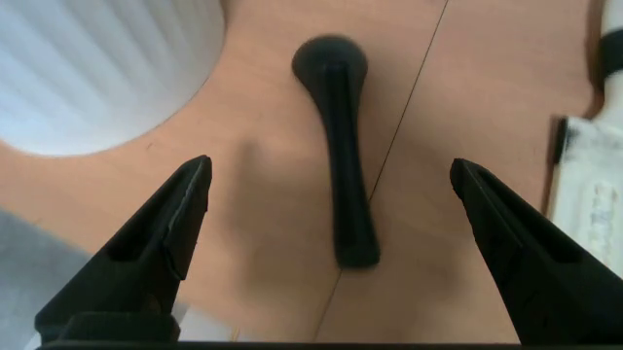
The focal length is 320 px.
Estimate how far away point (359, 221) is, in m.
0.168
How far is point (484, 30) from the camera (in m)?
0.245
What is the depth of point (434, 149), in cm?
20.0
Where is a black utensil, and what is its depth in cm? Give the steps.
Location: (340, 166)
Endpoints: (323, 36), (375, 265)
Size in the image = √((375 - 323)² + (265 - 36)²) = 235 px
True size ≈ 14.4 cm
Depth = focal length · true size / size in the image = 320 · 14.4 / 235 = 19.6 cm
